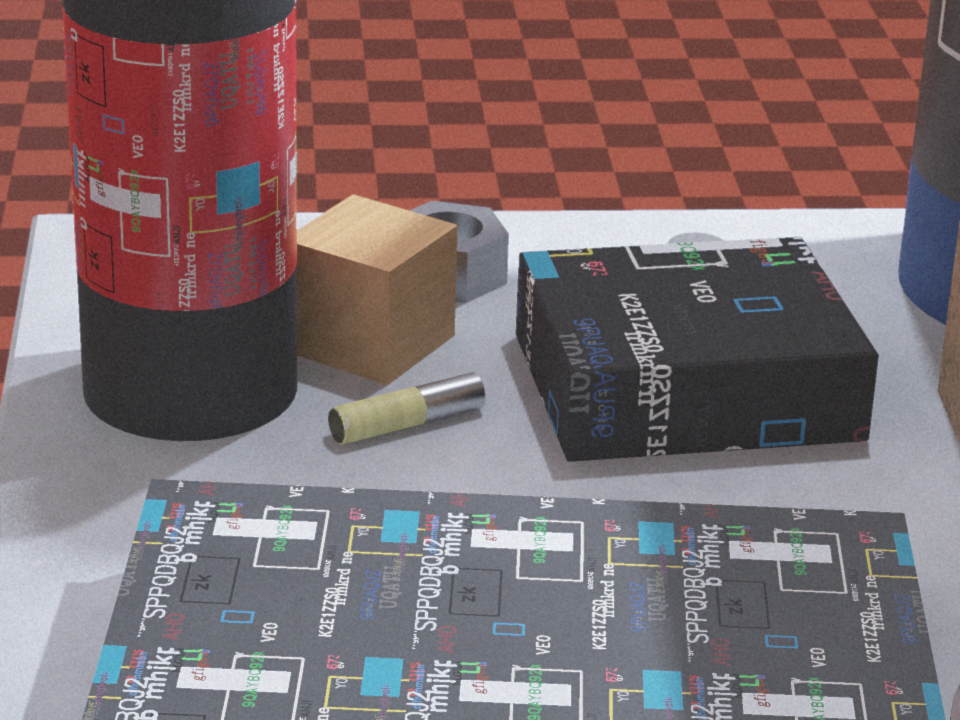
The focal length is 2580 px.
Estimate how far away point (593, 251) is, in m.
0.745
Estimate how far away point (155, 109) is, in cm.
65.3
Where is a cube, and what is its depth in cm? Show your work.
Location: (374, 288)
Edges: (297, 287), (455, 292)
Apparent span = √((455 − 297)² + (292 − 287)²) = 158 px
Real span ≈ 4.7 cm
Distance = focal length × real span / apparent span = 2580 × 4.7 / 158 = 76.7 cm
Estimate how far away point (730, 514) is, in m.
0.631
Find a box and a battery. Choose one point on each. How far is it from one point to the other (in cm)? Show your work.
Box: pixel (692, 348), depth ≈ 69.5 cm
Battery: pixel (406, 408), depth ≈ 70.3 cm
Offset across the image ≈ 7.9 cm
Depth offset = 70.3 − 69.5 = 0.8 cm
Straight-line distance = √(offset across the image² + depth offset²) = √(7.9² + 0.8²) = 7.9 cm
